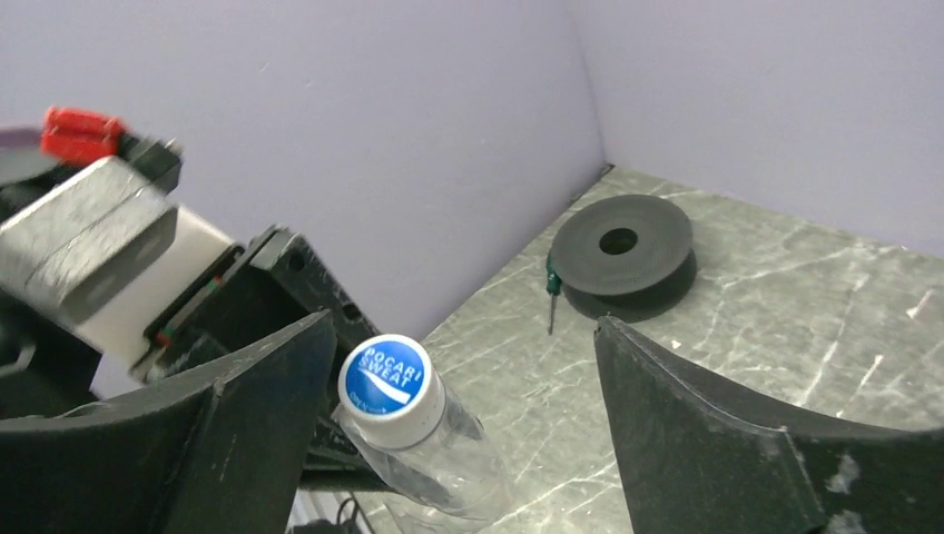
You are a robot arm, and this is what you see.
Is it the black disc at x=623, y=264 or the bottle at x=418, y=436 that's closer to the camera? bottle
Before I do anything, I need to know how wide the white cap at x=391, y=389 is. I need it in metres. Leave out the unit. 0.028
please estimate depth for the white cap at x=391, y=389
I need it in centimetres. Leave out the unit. 14.5
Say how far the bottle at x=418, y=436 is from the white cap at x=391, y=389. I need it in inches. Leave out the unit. 0.7
